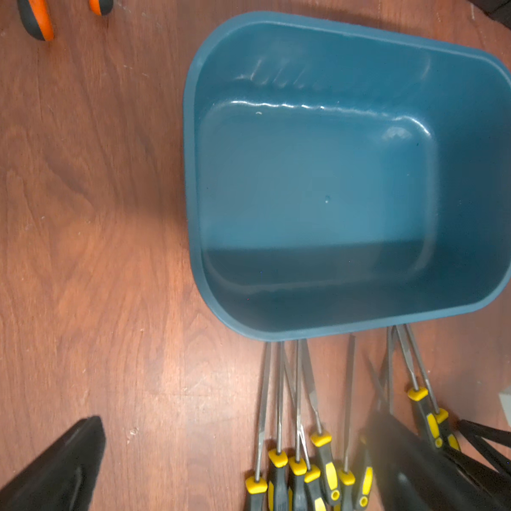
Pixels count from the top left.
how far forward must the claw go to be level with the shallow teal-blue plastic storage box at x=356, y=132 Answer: 20 cm.
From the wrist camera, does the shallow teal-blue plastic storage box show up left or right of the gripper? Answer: Right.
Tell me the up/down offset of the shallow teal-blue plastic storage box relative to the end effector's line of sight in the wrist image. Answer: Up by 7 cm.
